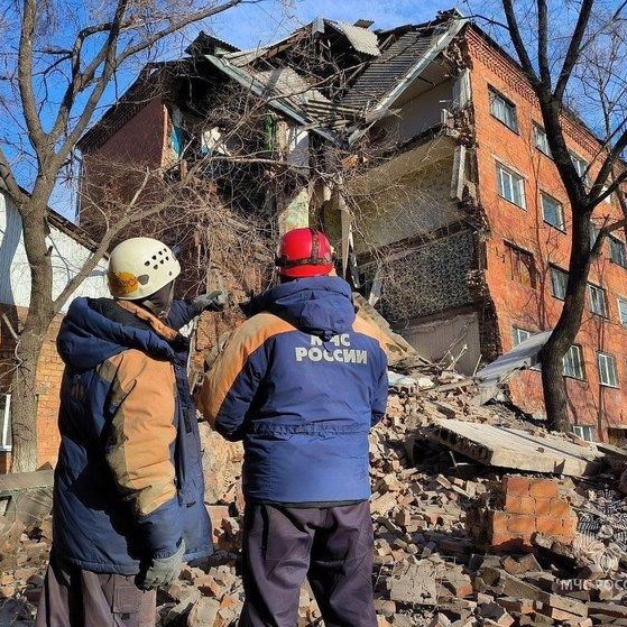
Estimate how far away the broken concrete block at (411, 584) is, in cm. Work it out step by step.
Edges: (386, 584), (436, 584)
Physical span: about 30.7 cm
Span in pixels = 436 - 386 = 50 px
Focal length: about 580 px
Distance from the camera = focal length * physical span / span in pixels = 580 * 30.7 / 50 = 356.1 cm
